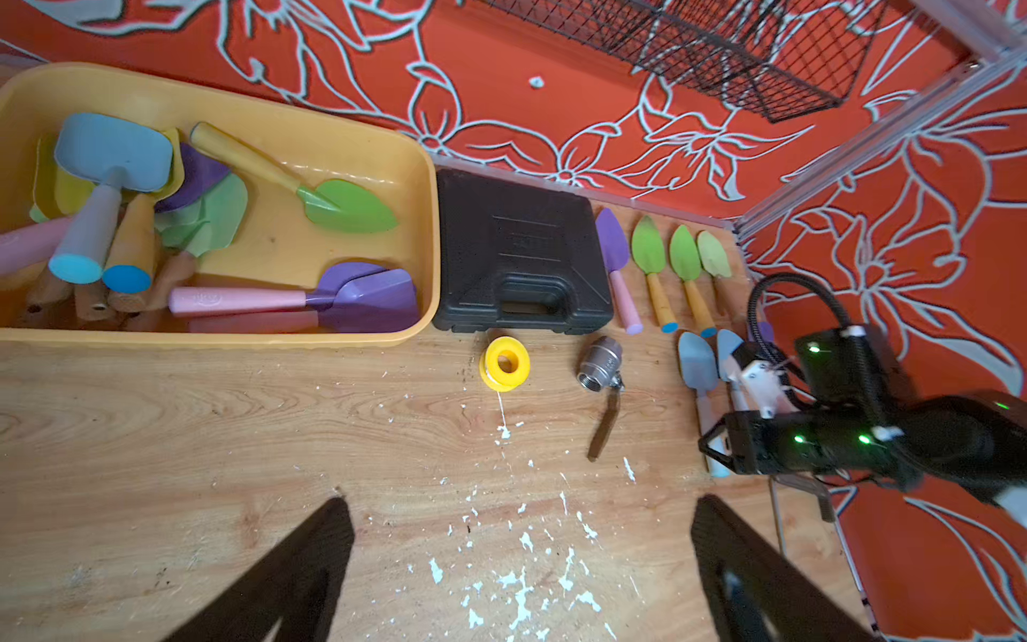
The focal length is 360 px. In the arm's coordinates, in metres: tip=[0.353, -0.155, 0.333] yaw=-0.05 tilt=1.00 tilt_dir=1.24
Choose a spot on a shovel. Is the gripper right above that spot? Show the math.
Shovel: at (340, 206)
Where the gripper would land: (393, 511)
Gap right in the image ≈ -0.111 m
Gap up in the image ≈ 0.306 m
Image right, in the arm's axes = (cos(yaw), sin(yaw)) = (cos(-0.05), sin(-0.05)) = (0.999, -0.050)
Image up, in the arm's axes = (-sin(yaw), cos(yaw)) = (0.050, 0.999)
Move = gap right × image right + gap up × image up = -0.111 × (0.999, -0.050) + 0.306 × (0.050, 0.999) = (-0.096, 0.311) m
Goal = tip + move = (0.353, -0.155) + (-0.096, 0.311) = (0.257, 0.156) m
Distance to move = √((-0.096)² + 0.311²) = 0.325 m
Lined up (within 0.02 m)? 0.325 ≥ 0.02, so no
